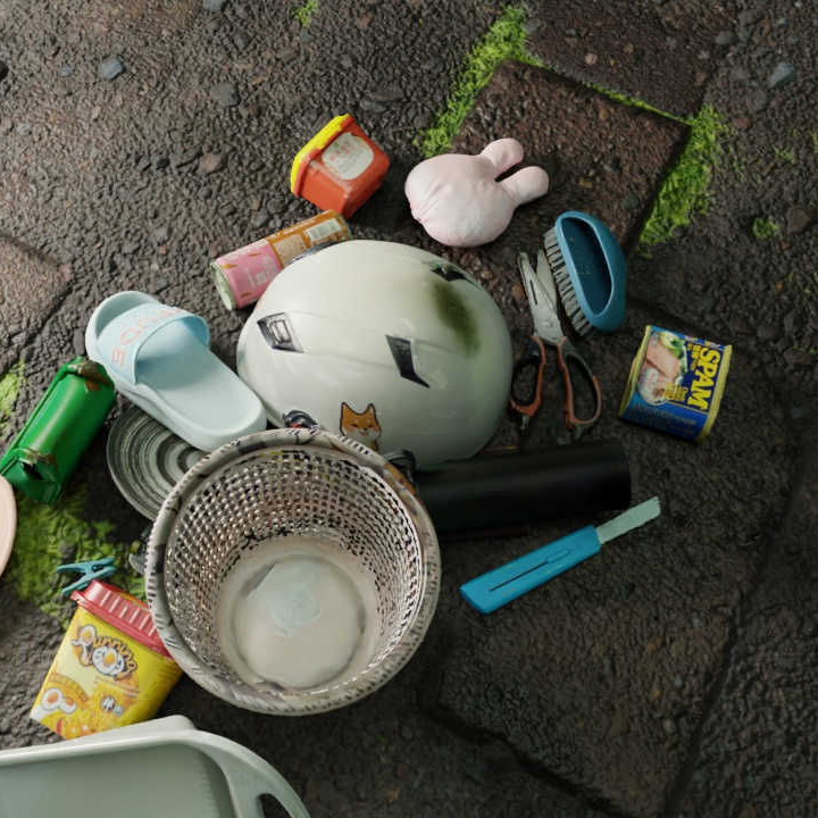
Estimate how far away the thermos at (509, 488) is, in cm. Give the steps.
Edge pixels: (417, 493), (631, 481)
Real size across the line of sight ≈ 19.6 cm
Apparent size = √((631 - 417)² + (493 - 481)²) = 214 px
Focal length ≈ 1040 px
Distance from the camera = focal length · real size / apparent size = 1040 · 19.6 / 214 = 95.3 cm
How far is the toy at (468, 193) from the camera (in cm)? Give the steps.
Edge pixels: (424, 229), (519, 142)
Real size across the line of sight ≈ 14.0 cm
Apparent size = √((519 - 424)² + (229 - 142)²) = 129 px
Distance from the camera = focal length · real size / apparent size = 1040 · 14.0 / 129 = 112.9 cm
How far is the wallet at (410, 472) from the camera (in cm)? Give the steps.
Edge pixels: (386, 455), (518, 536)
Real size across the line of sight ≈ 15.0 cm
Apparent size = √((518 - 386)² + (536 - 455)²) = 155 px
Distance from the camera = focal length · real size / apparent size = 1040 · 15.0 / 155 = 100.6 cm
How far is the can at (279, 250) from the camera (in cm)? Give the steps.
Edge pixels: (216, 289), (347, 223)
Real size across the line of sight ≈ 15.5 cm
Apparent size = √((347 - 216)² + (289 - 223)²) = 147 px
Distance from the camera = focal length · real size / apparent size = 1040 · 15.5 / 147 = 109.7 cm
